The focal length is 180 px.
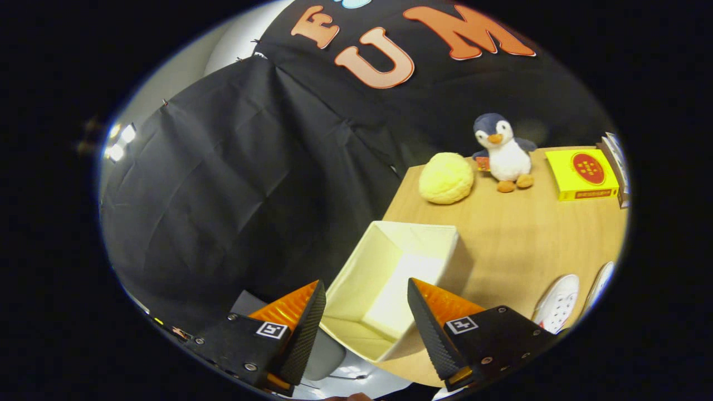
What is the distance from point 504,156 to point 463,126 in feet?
1.142

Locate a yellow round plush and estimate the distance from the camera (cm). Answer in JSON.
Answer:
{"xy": [445, 178], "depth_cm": 44.3}

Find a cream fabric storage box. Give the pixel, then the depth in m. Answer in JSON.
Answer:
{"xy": [390, 262], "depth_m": 0.434}

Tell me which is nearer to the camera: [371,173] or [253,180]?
[253,180]

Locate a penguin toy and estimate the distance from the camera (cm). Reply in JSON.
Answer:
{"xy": [501, 150], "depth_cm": 33.8}

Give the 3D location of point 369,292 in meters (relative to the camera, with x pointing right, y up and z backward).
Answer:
(0.018, -0.235, -0.400)

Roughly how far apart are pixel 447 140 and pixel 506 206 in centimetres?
50.5

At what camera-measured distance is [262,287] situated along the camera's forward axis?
2.604ft

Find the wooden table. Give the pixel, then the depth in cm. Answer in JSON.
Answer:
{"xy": [518, 234], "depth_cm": 29.6}

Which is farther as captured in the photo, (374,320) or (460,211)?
(460,211)

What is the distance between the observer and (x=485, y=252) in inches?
13.18

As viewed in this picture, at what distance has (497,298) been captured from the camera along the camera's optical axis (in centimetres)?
24.3

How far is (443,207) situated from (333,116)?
31.34 inches

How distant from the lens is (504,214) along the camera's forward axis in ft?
1.158

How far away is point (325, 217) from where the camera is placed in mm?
986

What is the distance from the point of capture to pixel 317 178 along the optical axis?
0.944m

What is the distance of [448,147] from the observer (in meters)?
0.766

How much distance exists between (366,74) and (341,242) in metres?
1.018

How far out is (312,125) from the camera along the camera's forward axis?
880 mm

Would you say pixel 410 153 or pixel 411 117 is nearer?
pixel 411 117

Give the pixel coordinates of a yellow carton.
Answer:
[582,173]

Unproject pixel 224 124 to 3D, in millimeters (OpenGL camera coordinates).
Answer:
(-723, 502, -657)
